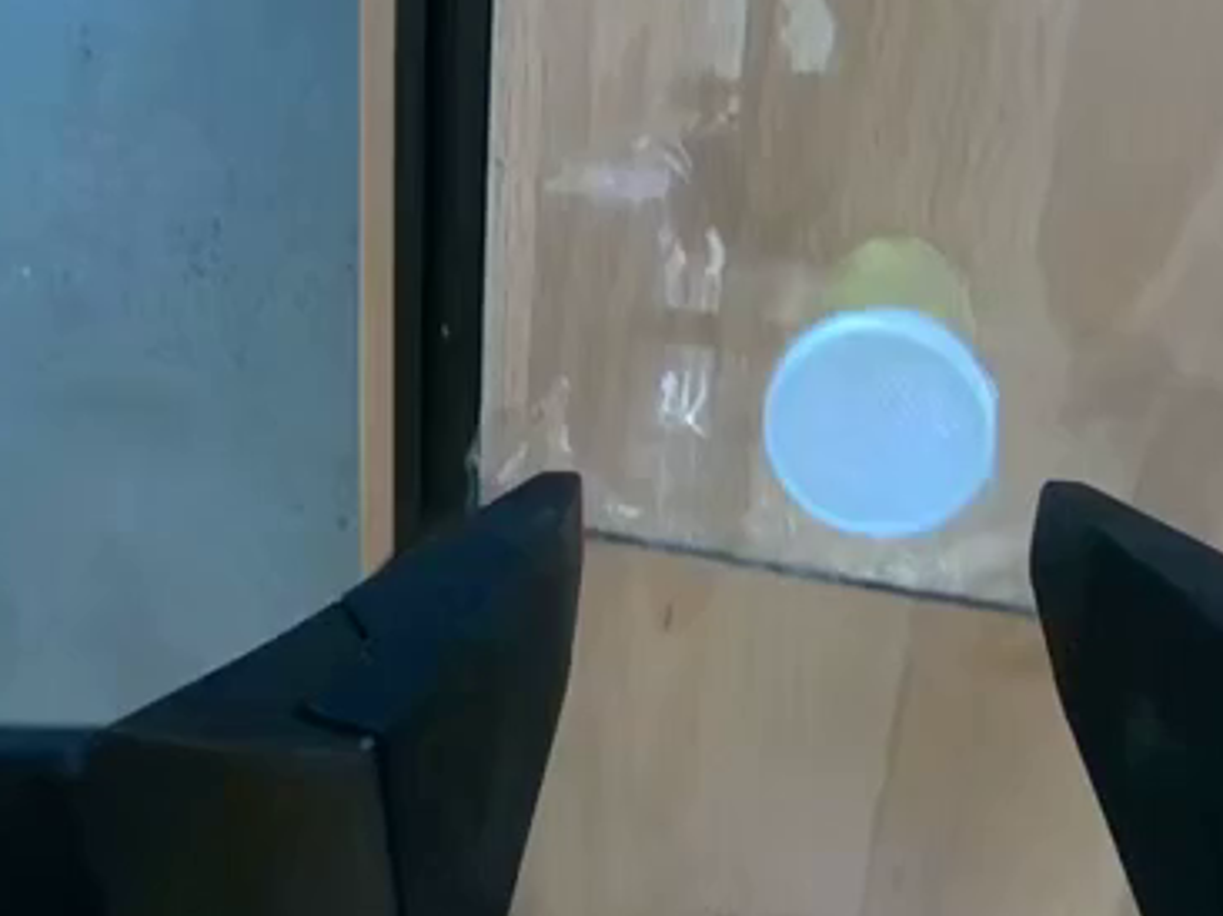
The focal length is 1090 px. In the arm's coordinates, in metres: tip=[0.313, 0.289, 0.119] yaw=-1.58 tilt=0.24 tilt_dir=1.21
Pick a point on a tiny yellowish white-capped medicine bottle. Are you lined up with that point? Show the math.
Tiny yellowish white-capped medicine bottle: pixel (880, 409)
Where the gripper would land: (831, 477)
Offset right in the image: about 0.005 m
Offset up in the image: about 0.009 m
Image right, in the arm's axes = (cos(yaw), sin(yaw)) = (cos(-1.58), sin(-1.58)) = (-0.009, -1.000)
Image up, in the arm's axes = (-sin(yaw), cos(yaw)) = (1.000, -0.009)
Move = offset right * image right + offset up * image up = 0.005 * (-0.009, -1.000) + 0.009 * (1.000, -0.009) = (0.009, -0.005) m
New position = tip + move = (0.313, 0.289) + (0.009, -0.005) = (0.322, 0.284) m
Length of the move = sqrt(0.009^2 + (-0.005)^2) = 0.010 m
Lined up (within 0.02 m)? 0.010 < 0.02, so yes
